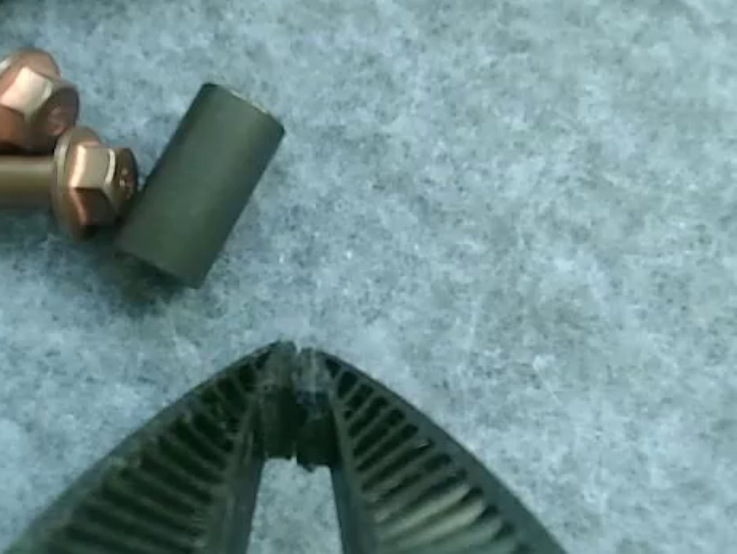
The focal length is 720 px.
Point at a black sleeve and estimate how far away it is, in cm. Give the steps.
Position in the image: (200, 185)
Edge pixels: (154, 267), (246, 101)
Apparent span = sqrt((246 - 154)**2 + (267 - 101)**2) = 190 px
Physical span ~ 3.3 cm
Depth = focal length * physical span / apparent span = 720 * 3.3 / 190 = 12.5 cm
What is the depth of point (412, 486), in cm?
9.0
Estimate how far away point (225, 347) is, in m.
0.135
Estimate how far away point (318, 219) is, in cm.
13.9
